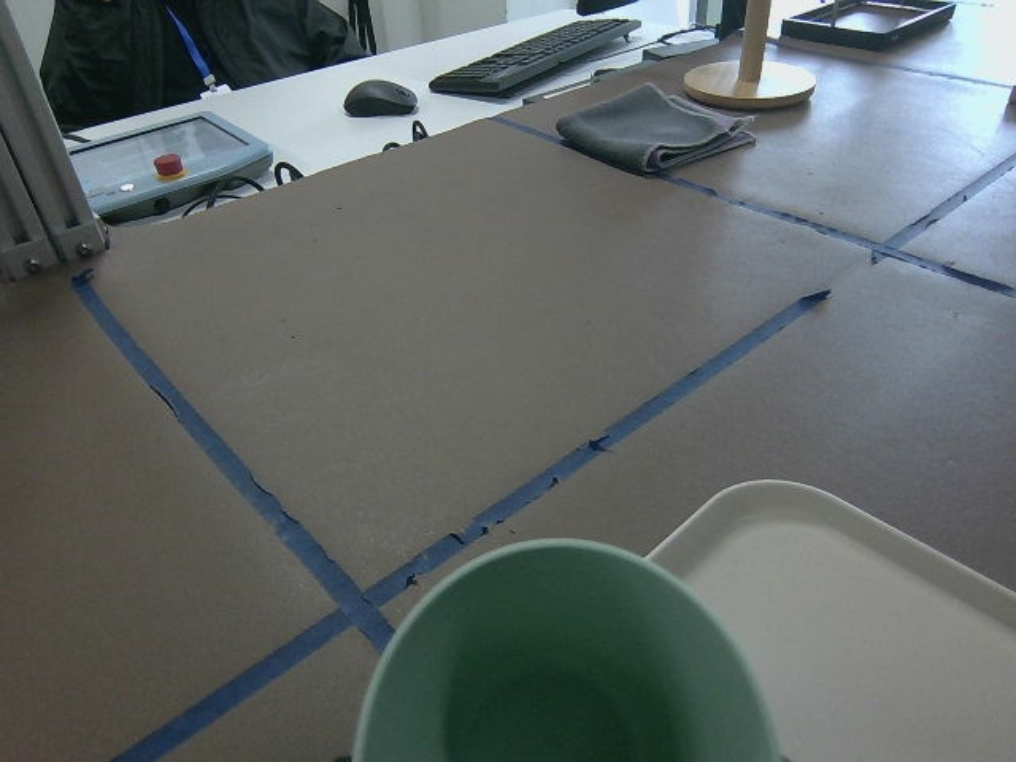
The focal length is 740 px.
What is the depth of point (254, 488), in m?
0.327
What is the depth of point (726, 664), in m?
0.174
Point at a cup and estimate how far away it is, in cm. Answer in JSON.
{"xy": [556, 650], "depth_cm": 21.4}
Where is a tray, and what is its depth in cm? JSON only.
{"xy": [880, 643], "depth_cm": 25.0}
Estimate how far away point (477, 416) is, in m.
0.360
